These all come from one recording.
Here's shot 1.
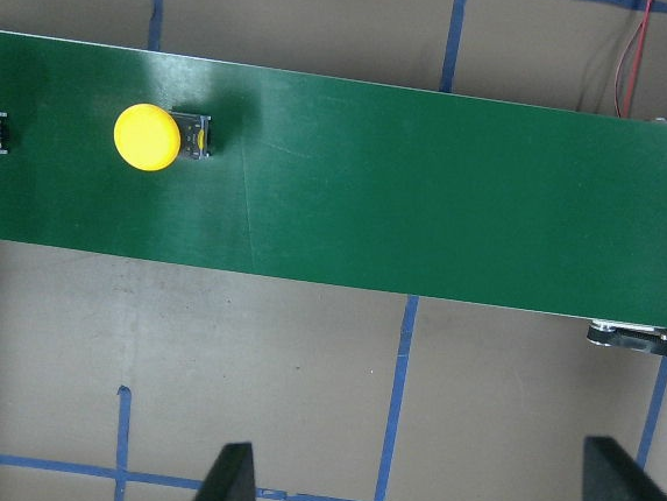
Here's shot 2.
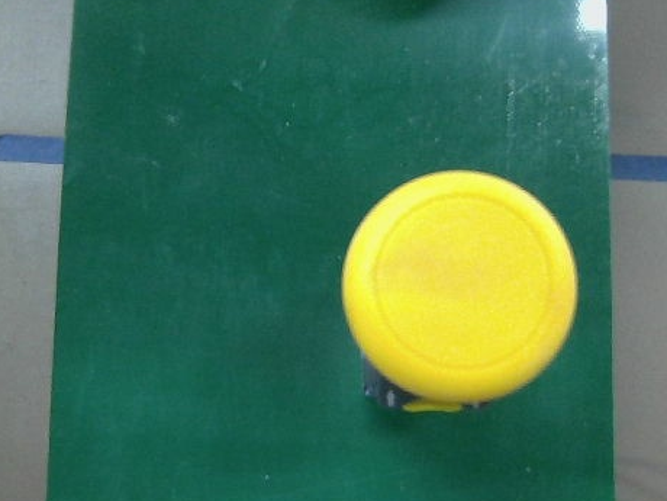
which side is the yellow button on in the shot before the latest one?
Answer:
left
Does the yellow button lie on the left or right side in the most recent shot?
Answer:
right
